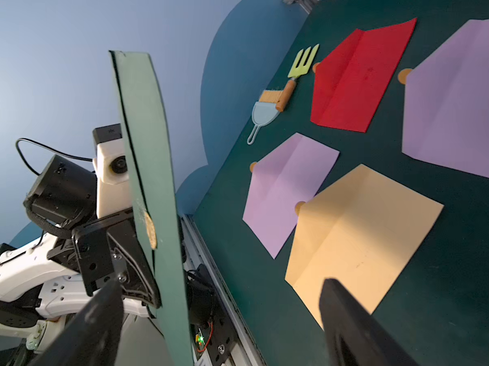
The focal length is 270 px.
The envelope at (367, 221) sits 404 mm from the camera.
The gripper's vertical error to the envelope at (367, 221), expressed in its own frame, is 190 mm down.
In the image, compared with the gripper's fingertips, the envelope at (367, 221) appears higher.
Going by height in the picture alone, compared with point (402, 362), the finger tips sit higher.
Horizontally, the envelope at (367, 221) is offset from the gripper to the right.
